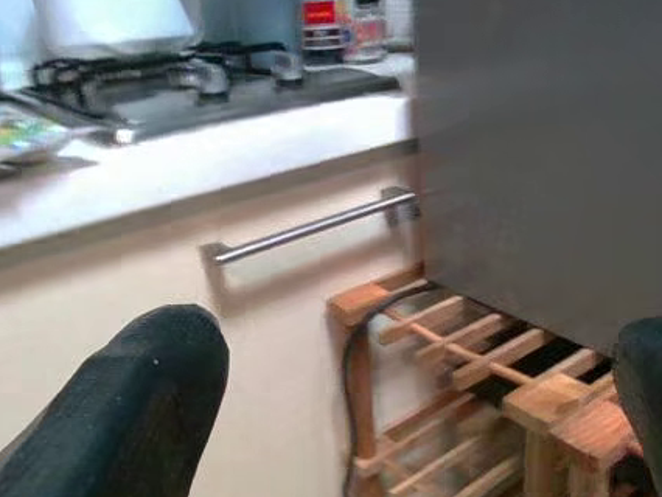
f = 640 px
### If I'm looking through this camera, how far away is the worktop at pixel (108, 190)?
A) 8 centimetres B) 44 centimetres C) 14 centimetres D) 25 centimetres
B)

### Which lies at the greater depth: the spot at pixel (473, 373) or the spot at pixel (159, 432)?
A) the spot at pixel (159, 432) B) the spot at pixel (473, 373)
B)

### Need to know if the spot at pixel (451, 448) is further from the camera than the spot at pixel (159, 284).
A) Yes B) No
A)

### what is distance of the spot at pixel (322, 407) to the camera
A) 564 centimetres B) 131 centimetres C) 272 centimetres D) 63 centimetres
D)

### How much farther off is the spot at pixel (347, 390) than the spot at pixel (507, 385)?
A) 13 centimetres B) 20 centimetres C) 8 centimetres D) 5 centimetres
A)

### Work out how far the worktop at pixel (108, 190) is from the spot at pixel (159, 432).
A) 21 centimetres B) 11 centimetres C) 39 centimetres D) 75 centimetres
C)

